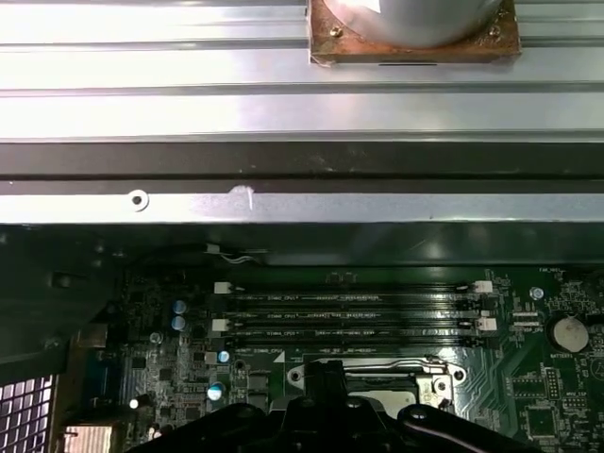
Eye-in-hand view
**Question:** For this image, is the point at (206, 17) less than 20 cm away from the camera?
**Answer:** no

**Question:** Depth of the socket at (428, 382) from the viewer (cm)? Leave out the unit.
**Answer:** 21.0

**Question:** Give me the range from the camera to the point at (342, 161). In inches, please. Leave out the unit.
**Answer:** 3.3

